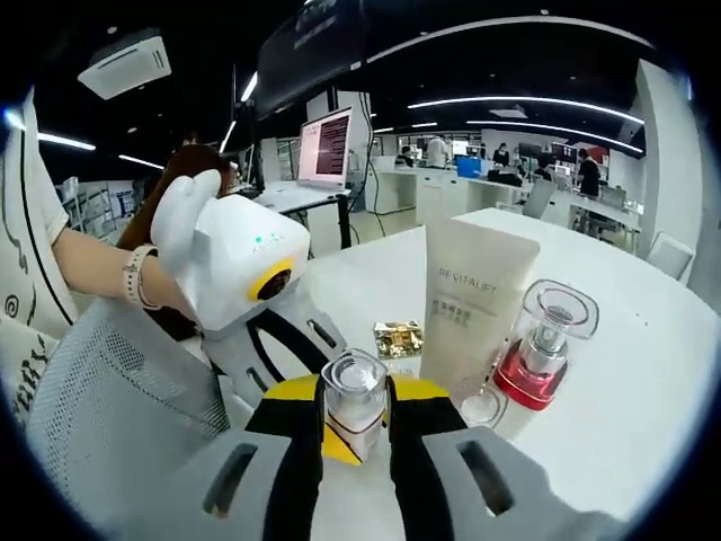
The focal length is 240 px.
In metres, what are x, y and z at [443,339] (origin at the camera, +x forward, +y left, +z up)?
(0.125, -0.049, -0.039)

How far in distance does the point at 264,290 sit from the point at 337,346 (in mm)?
81

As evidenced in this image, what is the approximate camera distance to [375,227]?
122.34 inches

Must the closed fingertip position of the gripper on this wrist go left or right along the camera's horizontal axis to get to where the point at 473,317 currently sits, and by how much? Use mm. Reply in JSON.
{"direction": "right", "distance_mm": 47}

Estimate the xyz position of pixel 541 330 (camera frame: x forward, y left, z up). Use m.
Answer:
(0.076, -0.078, -0.025)

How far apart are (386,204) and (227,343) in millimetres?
3674

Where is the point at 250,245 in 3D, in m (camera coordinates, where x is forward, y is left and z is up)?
(0.095, 0.046, 0.011)

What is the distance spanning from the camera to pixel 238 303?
0.102m

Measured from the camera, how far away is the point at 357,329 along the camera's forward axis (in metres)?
0.325

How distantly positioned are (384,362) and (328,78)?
1.934 feet

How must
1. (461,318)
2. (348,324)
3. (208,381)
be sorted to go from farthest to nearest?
(348,324), (208,381), (461,318)

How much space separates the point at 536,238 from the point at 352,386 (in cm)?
78.2

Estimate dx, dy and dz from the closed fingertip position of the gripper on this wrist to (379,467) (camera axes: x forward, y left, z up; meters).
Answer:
(0.023, -0.007, -0.110)

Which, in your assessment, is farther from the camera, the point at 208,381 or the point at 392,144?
the point at 392,144

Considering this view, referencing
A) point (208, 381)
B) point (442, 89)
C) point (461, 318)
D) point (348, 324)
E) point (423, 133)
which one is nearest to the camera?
point (461, 318)

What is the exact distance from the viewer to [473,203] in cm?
235.3

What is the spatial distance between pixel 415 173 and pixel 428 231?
10.028 ft

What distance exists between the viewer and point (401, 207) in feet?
12.112

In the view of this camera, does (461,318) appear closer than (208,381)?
Yes

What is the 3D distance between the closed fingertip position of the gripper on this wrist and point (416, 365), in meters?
0.149

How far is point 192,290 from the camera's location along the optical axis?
0.316 ft

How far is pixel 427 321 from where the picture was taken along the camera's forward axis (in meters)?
0.134

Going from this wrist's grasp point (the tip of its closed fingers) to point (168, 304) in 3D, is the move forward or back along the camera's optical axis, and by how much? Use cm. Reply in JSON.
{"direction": "forward", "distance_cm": 2.6}

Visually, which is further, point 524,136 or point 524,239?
point 524,136

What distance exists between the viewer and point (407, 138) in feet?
15.557

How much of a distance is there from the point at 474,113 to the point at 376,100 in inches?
87.18

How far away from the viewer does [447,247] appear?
0.367 ft
